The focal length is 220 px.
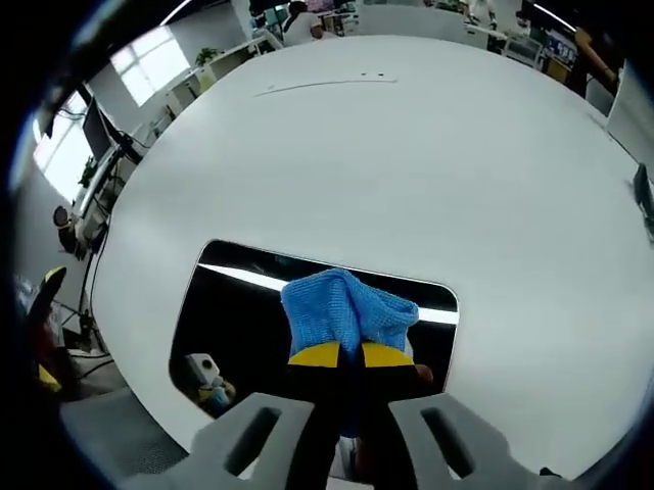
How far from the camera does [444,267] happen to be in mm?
142

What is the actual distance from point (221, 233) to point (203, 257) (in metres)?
0.03

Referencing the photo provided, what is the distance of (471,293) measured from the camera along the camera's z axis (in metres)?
0.13

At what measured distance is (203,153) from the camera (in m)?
0.28

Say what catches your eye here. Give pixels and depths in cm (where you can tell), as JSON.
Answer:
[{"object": "dark rectangular mirror", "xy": [245, 306]}, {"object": "table", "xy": [409, 153], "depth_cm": 19.2}, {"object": "blue cleaning cloth", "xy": [342, 311], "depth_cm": 11.0}]

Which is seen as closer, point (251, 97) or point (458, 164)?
point (458, 164)

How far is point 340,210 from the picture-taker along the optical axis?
177mm

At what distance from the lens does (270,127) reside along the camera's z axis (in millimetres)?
259

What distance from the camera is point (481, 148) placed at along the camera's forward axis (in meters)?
0.18

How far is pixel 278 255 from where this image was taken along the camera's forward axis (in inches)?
6.55

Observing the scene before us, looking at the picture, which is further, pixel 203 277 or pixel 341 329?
pixel 203 277

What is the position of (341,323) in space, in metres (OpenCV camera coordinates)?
(0.002, 0.038, 0.107)

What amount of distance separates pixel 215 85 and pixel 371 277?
0.86 meters

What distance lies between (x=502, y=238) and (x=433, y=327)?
0.10 meters

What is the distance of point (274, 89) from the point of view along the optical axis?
12.99 inches

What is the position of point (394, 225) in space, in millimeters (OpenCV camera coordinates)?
(44, -19, 163)

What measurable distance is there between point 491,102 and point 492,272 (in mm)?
300

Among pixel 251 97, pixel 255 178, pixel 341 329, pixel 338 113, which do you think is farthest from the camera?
pixel 251 97
